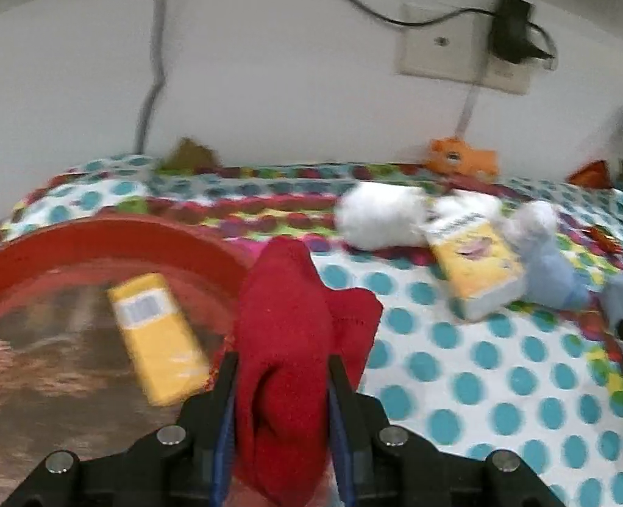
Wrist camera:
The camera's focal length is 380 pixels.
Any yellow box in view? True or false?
True
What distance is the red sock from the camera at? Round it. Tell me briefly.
Maybe 0.10m.
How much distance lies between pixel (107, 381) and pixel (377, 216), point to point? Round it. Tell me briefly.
Approximately 0.22m.
